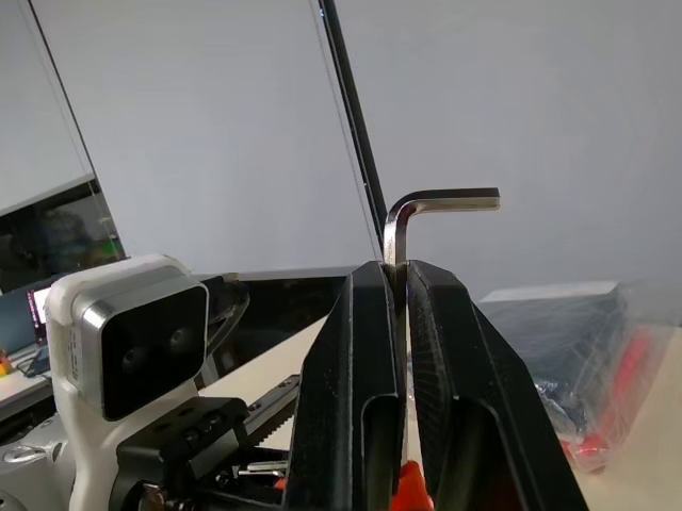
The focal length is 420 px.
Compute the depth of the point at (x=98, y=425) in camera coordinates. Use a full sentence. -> In camera coordinates, the point at (x=98, y=425) has a depth of 14.0 centimetres.
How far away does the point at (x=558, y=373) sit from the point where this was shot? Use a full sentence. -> The point at (x=558, y=373) appears at a camera distance of 36.0 centimetres.
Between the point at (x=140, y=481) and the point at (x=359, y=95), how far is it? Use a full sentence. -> A straight line from the point at (x=359, y=95) to the point at (x=140, y=481) would be 87.2 centimetres long.
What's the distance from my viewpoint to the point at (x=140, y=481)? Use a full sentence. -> The distance between the lens and the point at (x=140, y=481) is 13.7 centimetres.
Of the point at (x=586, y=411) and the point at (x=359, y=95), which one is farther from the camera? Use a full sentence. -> Measured from the camera, the farther of the point at (x=359, y=95) and the point at (x=586, y=411) is the point at (x=359, y=95).
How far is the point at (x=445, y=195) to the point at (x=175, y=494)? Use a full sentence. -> The point at (x=445, y=195) and the point at (x=175, y=494) are 12.2 centimetres apart.
